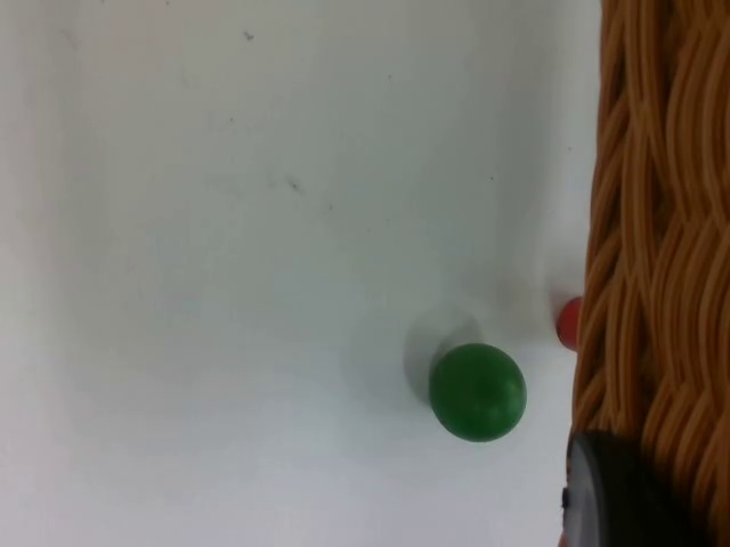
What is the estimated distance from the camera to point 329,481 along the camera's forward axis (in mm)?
314

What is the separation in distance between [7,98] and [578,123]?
0.249 metres

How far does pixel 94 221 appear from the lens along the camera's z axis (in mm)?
258

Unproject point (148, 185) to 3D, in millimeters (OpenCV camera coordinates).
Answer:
(-83, -38, 265)

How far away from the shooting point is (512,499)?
0.358 m

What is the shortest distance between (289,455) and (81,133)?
15.4cm

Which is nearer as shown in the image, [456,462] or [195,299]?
[195,299]

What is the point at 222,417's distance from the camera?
0.948 feet

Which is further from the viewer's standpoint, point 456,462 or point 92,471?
point 456,462

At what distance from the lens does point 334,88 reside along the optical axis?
0.290 m

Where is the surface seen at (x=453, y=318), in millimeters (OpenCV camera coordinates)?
(40, 15, 329)

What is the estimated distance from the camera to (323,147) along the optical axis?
29.1 centimetres

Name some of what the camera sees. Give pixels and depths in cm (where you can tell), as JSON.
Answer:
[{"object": "ball", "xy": [478, 393], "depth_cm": 30.1}, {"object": "cylinder", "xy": [569, 323]}]

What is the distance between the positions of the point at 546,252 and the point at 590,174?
4.5 centimetres

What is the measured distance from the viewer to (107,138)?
0.257 meters

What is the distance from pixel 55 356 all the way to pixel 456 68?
0.669ft

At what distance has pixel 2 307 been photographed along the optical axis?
24.9cm
